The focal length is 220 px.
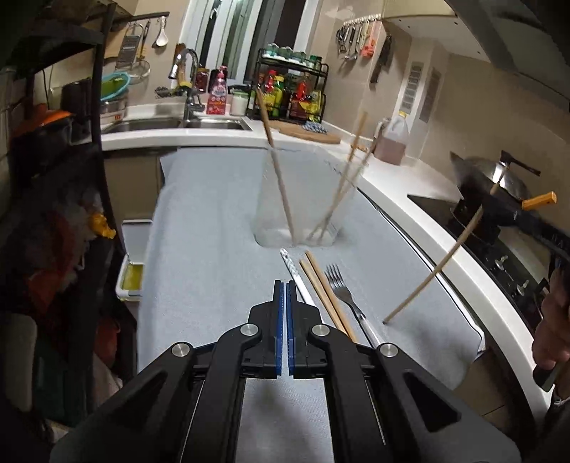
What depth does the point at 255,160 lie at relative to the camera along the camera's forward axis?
63.9 cm

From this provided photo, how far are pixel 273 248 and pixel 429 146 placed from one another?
1025mm

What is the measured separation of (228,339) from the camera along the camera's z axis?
7.2cm

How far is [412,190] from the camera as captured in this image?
60.9cm

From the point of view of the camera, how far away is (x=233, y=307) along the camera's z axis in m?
0.241

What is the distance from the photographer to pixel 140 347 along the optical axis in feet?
0.553

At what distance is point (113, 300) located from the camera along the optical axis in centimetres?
58.4

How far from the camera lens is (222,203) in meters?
0.415

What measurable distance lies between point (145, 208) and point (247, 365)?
0.850 metres

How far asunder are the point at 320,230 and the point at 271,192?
11.2 centimetres

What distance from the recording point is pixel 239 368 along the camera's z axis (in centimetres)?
6.0

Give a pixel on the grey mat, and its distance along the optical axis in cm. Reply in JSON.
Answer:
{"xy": [206, 228], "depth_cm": 34.7}

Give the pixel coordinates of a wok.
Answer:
(488, 183)

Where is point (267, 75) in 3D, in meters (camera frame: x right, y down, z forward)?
(-0.095, -0.818, 0.937)

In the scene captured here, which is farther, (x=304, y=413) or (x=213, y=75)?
(x=213, y=75)

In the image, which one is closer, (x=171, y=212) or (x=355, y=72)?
(x=171, y=212)

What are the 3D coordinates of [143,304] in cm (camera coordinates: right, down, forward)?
(-17.0, 8.7, 21.2)

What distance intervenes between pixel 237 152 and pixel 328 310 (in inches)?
22.93
